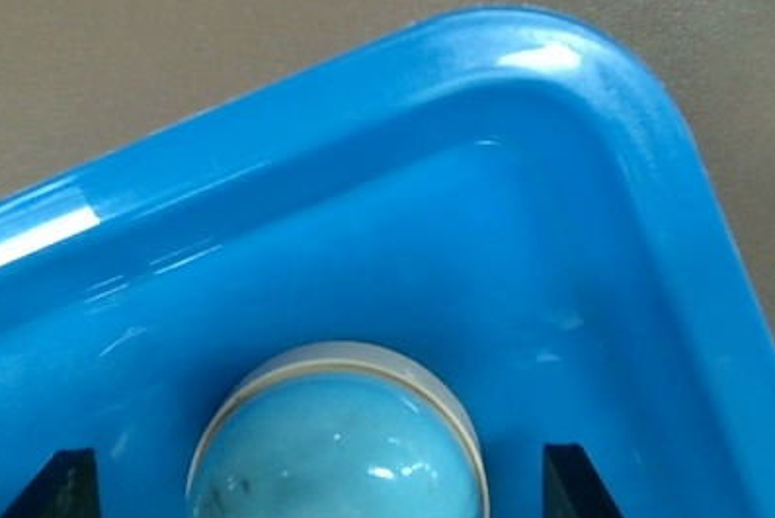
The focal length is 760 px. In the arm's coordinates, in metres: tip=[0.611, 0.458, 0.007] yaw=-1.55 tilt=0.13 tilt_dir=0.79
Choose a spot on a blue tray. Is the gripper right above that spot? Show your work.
Blue tray: pixel (475, 196)
Going straight down, the gripper lands at: (319, 460)
Offset right in the image ≈ 0.034 m
Offset up in the image ≈ 0.056 m
Image right, in the arm's axes = (cos(yaw), sin(yaw)) = (cos(-1.55), sin(-1.55)) = (0.021, -1.000)
Image up, in the arm's axes = (-sin(yaw), cos(yaw)) = (1.000, 0.021)
Move = offset right * image right + offset up * image up = 0.034 * (0.021, -1.000) + 0.056 * (1.000, 0.021) = (0.057, -0.033) m
New position = tip + move = (0.611, 0.458) + (0.057, -0.033) = (0.668, 0.425) m
Length of the move = sqrt(0.057^2 + (-0.033)^2) = 0.066 m
Lined up (within 0.02 m)? 0.066 >= 0.02, so no
